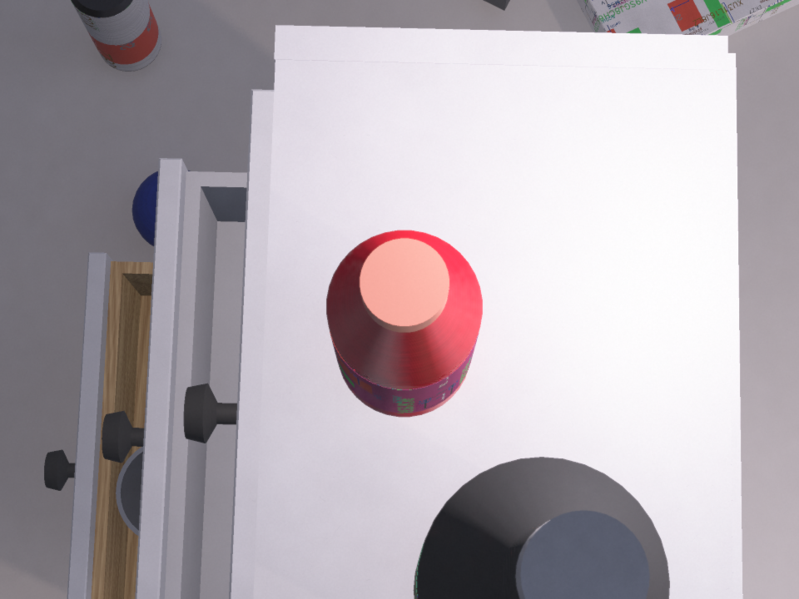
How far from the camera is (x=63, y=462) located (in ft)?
3.641

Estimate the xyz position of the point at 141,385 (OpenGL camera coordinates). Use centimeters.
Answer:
(-18.4, -6.1, -117.6)

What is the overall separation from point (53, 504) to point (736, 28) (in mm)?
671

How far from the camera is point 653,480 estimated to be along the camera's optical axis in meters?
0.689

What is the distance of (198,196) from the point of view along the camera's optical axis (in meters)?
0.872

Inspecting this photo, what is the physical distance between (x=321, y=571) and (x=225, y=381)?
270mm

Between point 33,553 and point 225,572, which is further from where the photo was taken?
point 33,553

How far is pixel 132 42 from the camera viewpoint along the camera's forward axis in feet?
4.267

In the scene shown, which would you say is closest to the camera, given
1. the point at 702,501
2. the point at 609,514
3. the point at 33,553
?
the point at 609,514

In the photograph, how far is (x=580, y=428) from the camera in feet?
2.273

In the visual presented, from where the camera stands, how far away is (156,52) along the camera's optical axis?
4.452ft

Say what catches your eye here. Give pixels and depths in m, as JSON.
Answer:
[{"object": "bottle", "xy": [404, 321], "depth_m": 0.551}]

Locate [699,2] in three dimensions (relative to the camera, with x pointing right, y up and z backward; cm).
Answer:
(24.2, 24.0, -133.6)

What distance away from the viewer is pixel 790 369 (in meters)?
1.317

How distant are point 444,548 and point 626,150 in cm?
28.0

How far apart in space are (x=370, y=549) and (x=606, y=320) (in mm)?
138

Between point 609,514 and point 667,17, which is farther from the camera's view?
point 667,17

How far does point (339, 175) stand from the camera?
713 mm
